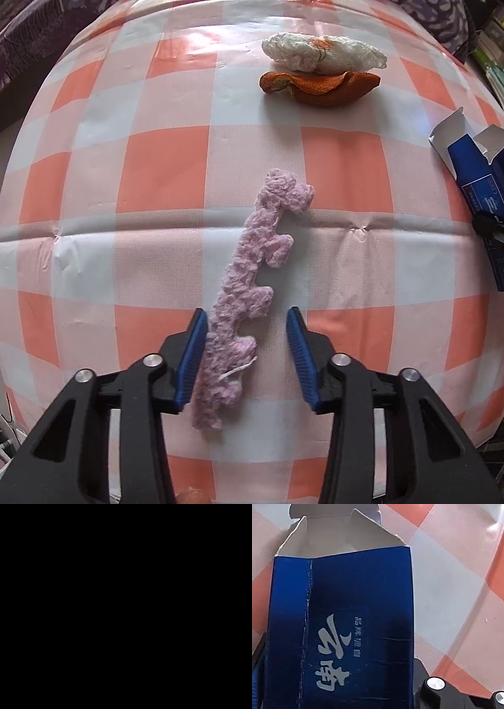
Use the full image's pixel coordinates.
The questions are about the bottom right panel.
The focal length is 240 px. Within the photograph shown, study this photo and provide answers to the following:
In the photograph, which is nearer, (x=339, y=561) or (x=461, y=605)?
(x=339, y=561)

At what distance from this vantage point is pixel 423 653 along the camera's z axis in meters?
0.136

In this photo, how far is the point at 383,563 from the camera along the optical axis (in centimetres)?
8.7

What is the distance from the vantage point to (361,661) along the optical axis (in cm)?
8.1

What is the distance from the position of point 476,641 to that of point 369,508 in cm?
10.5

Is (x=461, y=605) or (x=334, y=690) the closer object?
(x=334, y=690)

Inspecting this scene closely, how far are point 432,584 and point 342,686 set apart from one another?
0.089m

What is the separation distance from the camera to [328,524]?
4.93 inches

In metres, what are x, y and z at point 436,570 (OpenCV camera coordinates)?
(0.037, -0.022, 0.147)

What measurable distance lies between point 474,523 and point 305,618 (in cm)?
14.2

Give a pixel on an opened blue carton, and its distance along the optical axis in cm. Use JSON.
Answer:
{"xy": [340, 644], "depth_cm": 8.2}

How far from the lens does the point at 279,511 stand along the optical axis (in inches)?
5.21

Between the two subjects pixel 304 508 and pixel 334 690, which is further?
pixel 304 508

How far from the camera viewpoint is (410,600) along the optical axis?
0.280 ft

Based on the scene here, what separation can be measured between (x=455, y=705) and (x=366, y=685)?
3.2cm

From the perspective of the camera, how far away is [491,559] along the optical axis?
159 millimetres

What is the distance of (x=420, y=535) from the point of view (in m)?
0.149

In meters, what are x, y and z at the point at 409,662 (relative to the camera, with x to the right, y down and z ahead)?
(0.011, 0.019, 0.082)
